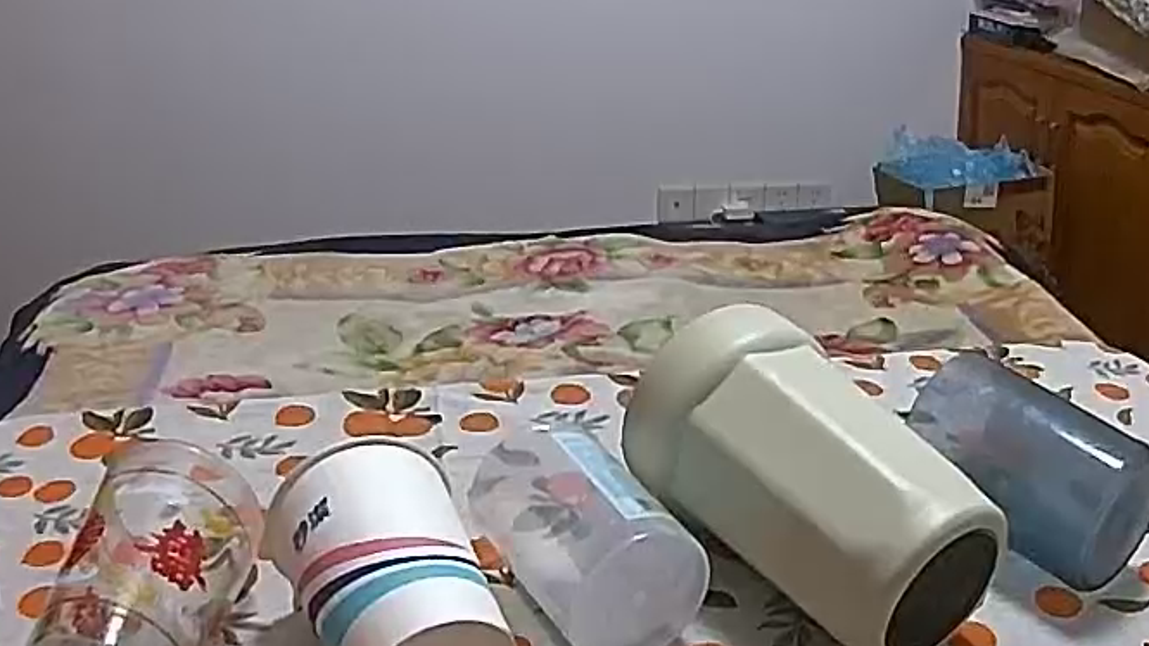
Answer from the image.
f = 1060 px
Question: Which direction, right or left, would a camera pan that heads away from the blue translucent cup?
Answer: left

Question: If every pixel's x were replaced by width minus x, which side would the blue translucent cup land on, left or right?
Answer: left

